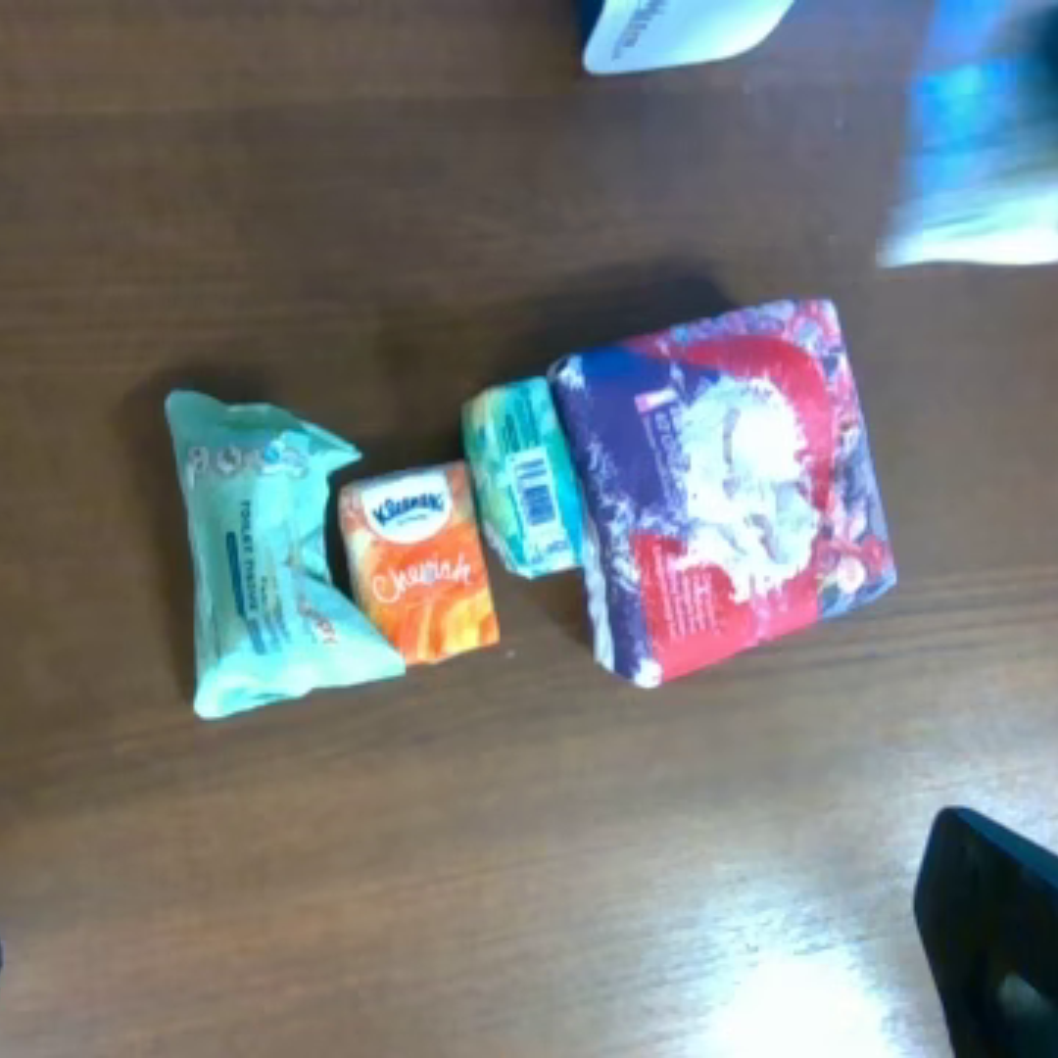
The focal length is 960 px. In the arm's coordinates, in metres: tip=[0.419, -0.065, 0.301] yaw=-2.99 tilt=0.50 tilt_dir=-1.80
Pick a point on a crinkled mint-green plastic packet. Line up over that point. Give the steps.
Crinkled mint-green plastic packet: pixel (286, 636)
Spot straight below the gripper: (310, 623)
Gap right in the image ~ -0.009 m
Gap up in the image ~ -0.005 m
Image right, in the arm's axes = (cos(yaw), sin(yaw)) = (cos(-2.99), sin(-2.99)) = (-0.989, -0.151)
Image up, in the arm's axes = (-sin(yaw), cos(yaw)) = (0.151, -0.989)
Move = gap right * image right + gap up * image up = -0.009 * (-0.989, -0.151) + (-0.005) * (0.151, -0.989) = (0.008, 0.006) m
Goal = tip + move = (0.419, -0.065) + (0.008, 0.006) = (0.427, -0.059) m
Distance to move = sqrt(0.008**2 + 0.006**2) = 0.010 m
Lined up to begin with (within 0.02 m)? 0.010 < 0.02, so yes
